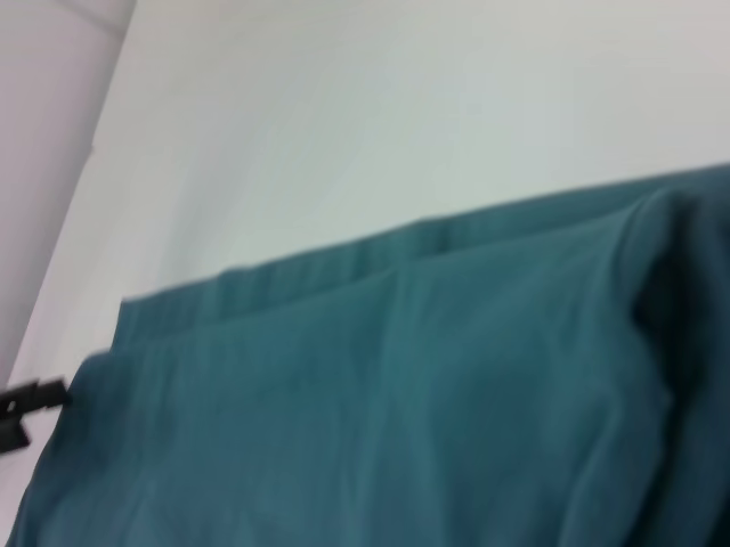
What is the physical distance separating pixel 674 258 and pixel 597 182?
2.23 inches

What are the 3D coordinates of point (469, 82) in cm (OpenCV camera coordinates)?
(4.8, -9.6, 34.2)

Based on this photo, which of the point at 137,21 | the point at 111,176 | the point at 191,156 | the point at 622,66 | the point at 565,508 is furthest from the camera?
the point at 137,21

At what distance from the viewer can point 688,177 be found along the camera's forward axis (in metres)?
0.227

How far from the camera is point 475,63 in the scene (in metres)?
0.345

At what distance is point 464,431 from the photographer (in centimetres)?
24.8

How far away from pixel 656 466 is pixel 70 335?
622mm

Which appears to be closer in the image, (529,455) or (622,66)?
(529,455)

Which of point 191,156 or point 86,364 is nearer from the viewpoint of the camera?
point 86,364

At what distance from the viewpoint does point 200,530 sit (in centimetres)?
36.0

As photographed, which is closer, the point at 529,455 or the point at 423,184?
the point at 529,455

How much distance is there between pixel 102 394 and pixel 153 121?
1.163 feet

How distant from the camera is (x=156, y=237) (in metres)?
0.605

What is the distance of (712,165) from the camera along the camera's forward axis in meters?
0.224

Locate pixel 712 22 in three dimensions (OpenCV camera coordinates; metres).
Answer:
(0.120, -0.090, 0.246)

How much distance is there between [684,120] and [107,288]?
0.549 metres

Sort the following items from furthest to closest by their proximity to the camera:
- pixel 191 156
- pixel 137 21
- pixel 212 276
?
pixel 137 21 → pixel 191 156 → pixel 212 276

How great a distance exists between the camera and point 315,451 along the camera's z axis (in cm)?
31.3

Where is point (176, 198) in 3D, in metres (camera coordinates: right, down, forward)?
(-0.169, -0.068, 0.601)

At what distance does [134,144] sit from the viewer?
0.756 metres

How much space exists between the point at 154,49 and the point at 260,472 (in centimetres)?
64.7

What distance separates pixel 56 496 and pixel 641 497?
0.404 meters

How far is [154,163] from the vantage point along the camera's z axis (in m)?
0.681
